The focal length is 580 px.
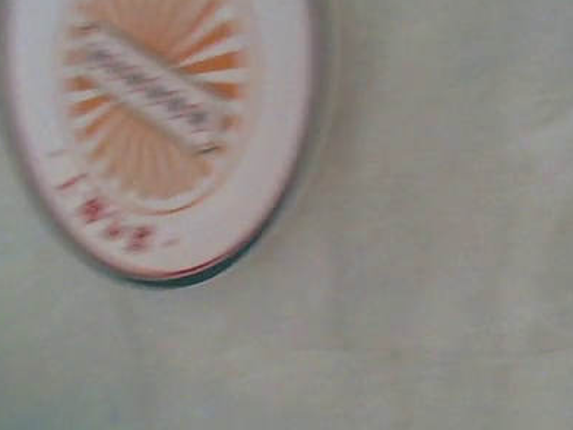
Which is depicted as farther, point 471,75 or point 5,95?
point 5,95

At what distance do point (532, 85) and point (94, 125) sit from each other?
0.189m

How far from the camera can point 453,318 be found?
0.627 feet

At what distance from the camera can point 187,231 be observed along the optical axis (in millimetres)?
245

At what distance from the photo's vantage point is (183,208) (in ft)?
0.815

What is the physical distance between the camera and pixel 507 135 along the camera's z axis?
0.176 meters

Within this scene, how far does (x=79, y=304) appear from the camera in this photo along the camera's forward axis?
0.304 metres

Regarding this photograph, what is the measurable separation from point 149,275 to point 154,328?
3.9 centimetres

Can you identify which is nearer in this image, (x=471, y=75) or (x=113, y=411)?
(x=471, y=75)

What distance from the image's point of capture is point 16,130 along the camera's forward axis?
29.1 cm

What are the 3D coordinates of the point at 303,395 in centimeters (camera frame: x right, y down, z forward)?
(0.7, 7.4, 23.0)

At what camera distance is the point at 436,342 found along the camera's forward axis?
196 mm

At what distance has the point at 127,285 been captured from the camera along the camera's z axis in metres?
0.281

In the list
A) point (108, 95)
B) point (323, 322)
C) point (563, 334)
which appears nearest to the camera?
point (563, 334)

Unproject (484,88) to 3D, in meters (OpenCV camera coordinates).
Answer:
(0.061, -0.039, 0.179)

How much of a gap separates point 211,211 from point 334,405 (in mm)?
93

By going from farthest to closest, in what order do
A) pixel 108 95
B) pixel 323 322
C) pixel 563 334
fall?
1. pixel 108 95
2. pixel 323 322
3. pixel 563 334

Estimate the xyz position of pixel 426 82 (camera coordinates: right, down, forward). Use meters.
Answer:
(0.045, -0.043, 0.189)

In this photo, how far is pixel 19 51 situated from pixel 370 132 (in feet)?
0.613

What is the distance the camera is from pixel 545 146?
0.170 meters

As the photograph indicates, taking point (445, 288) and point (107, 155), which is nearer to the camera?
point (445, 288)

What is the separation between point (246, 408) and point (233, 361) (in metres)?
0.022

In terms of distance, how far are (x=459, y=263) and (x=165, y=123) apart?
0.449 ft
